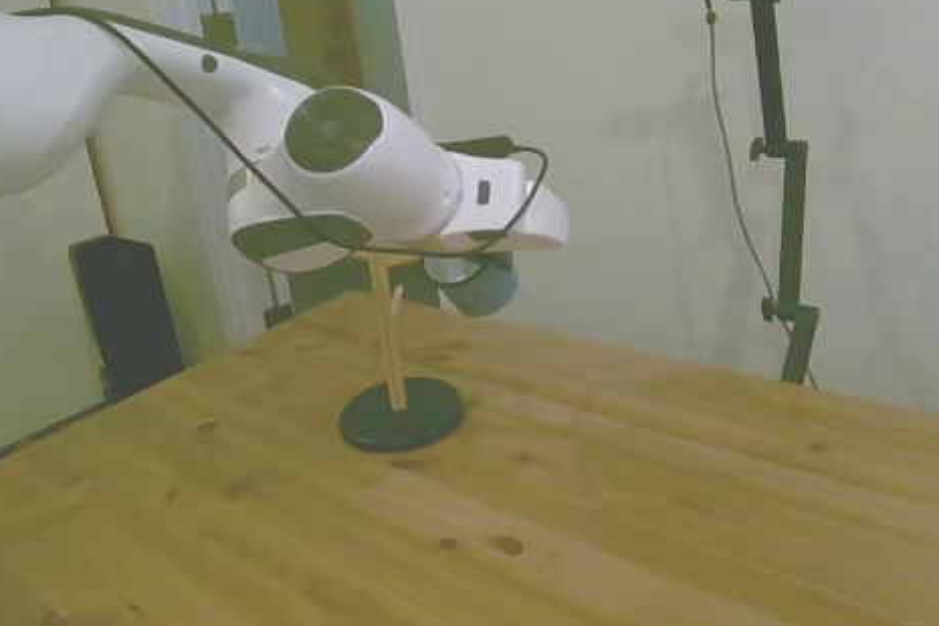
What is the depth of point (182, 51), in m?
0.57
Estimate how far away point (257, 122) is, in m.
0.62
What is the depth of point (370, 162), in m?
0.54
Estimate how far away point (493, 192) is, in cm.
64.8
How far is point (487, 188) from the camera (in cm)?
65.0
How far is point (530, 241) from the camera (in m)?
0.70
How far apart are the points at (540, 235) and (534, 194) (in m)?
0.04
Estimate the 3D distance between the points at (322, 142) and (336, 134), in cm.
1.1
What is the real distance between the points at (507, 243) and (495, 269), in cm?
11.2
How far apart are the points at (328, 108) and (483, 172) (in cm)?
15.7
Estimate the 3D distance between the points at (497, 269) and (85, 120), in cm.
43.8
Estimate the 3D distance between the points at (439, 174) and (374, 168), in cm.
7.7
